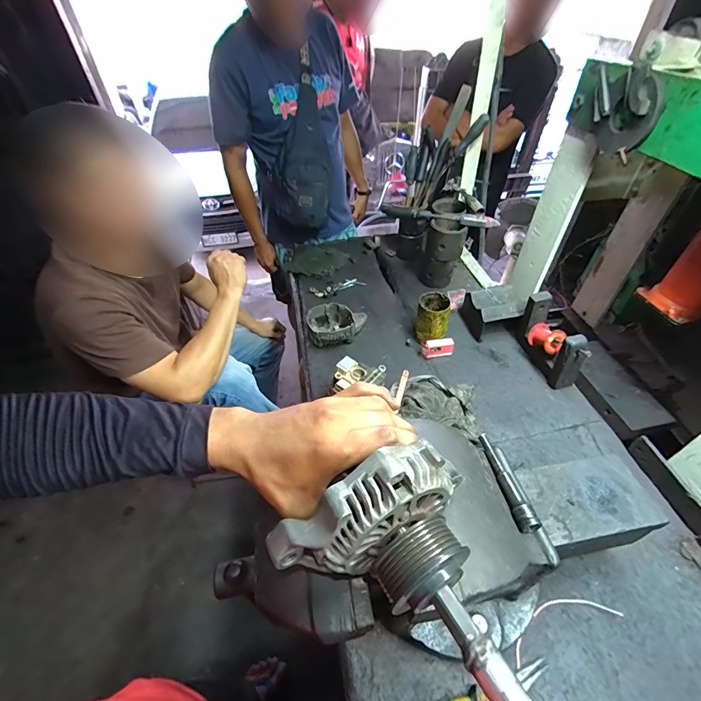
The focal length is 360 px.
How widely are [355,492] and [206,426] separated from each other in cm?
13.3

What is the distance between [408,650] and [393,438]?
402mm

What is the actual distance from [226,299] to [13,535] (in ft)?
5.195

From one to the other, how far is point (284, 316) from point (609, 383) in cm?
181.0

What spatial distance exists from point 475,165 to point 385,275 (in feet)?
1.298

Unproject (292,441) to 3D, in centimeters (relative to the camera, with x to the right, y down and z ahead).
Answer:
(-4.5, 7.0, 27.6)

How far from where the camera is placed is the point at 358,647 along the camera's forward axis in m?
0.482

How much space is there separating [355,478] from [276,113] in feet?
3.768

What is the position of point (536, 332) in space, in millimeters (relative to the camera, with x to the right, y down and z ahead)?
(418, -41, 810)

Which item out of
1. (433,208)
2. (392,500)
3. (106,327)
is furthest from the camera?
(433,208)

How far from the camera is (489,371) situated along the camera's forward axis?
844mm

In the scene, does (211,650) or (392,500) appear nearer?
(392,500)

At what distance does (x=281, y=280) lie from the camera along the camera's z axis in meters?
1.525

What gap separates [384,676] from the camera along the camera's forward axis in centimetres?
46.8

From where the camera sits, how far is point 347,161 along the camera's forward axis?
144.0cm

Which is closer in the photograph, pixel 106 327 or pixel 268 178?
pixel 106 327

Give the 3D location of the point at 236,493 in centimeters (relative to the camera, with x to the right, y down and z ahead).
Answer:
(-47.0, 58.9, 147.9)

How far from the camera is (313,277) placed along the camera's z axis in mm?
1149

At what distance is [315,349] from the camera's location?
90.8cm

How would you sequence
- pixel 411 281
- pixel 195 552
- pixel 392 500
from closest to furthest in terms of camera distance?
1. pixel 392 500
2. pixel 411 281
3. pixel 195 552

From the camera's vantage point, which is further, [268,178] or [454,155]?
[268,178]

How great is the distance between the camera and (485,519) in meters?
0.372

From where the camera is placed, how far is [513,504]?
42.7 centimetres
